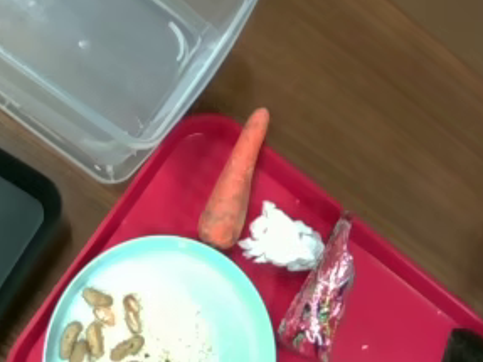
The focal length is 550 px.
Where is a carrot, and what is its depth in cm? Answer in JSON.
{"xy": [221, 223], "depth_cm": 45.1}
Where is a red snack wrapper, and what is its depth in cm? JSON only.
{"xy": [315, 312], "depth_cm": 48.2}
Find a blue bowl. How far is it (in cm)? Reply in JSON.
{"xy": [172, 261], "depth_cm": 44.7}
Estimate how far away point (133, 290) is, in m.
0.435
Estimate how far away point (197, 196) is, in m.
0.483
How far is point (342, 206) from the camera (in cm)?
53.0
